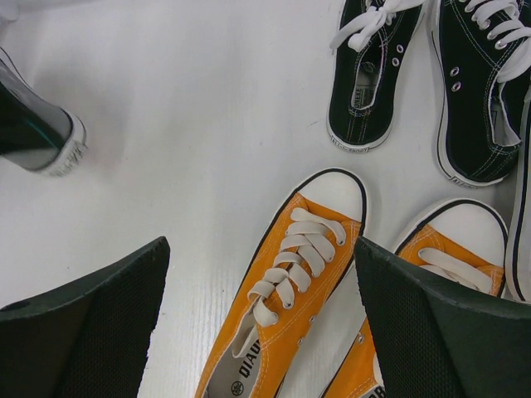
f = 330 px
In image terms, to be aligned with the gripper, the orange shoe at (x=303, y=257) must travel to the left.
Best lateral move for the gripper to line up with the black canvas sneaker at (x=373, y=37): right.
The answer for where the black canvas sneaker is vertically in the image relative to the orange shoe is up.
